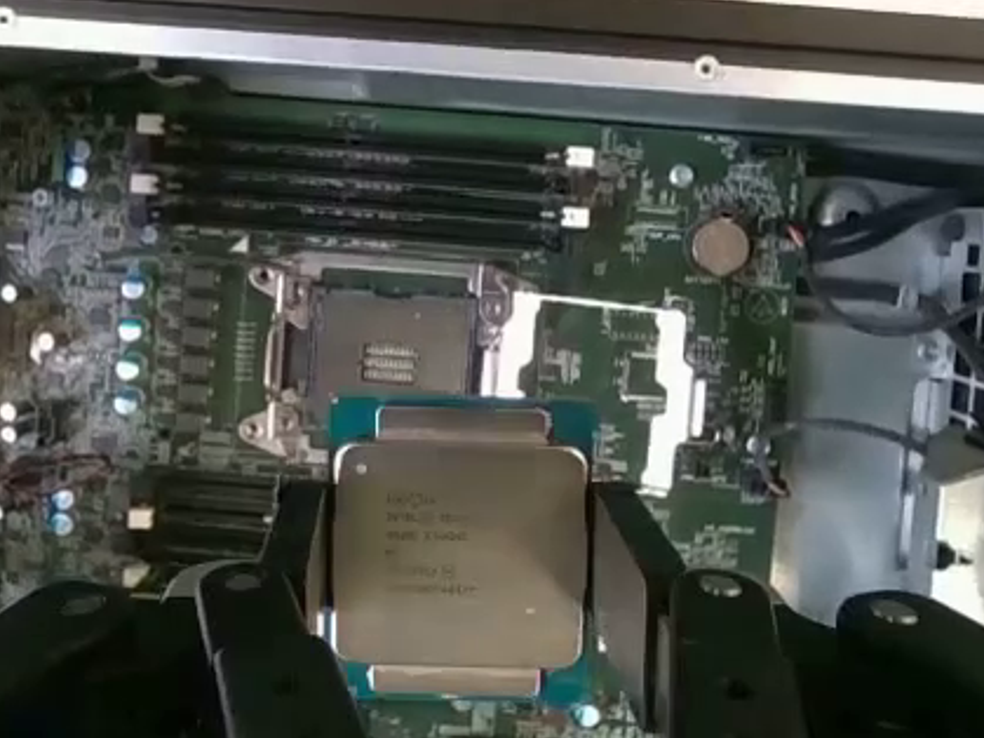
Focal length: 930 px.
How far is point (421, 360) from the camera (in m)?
0.33
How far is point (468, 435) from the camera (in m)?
0.16
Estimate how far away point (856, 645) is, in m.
0.11
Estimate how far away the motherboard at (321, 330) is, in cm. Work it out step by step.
Physical size ≈ 28.3 cm
Edges: (2, 338), (791, 319)
Size in the image = √((791 - 2)² + (338 - 319)²) = 789 px
Depth = focal length · physical size / size in the image = 930 · 28.3 / 789 = 33.4 cm
